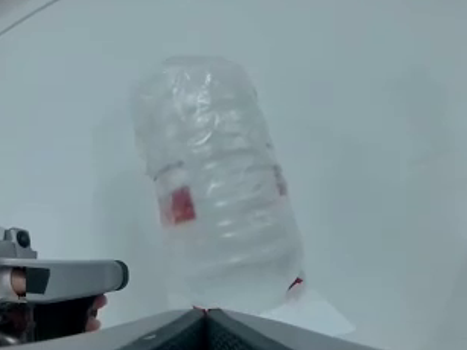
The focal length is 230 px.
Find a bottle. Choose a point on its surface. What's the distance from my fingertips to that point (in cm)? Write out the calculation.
Where the fingertips would meet: at (199, 302), depth ≈ 10.7 cm
Bottle: at (233, 247), depth ≈ 35.9 cm
Ahead = object depth − fingertip depth = 35.9 − 10.7 = 25.2 cm
Right of the fingertips ≈ 3.9 cm
Down from the fingertips ≈ 3.2 cm
Straight-line distance = √(ahead² + right² + down²) = √(25.2² + 3.9² + 3.2²) = 25.7 cm
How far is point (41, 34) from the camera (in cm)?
74.7
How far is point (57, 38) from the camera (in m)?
0.733
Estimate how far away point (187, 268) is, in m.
0.393
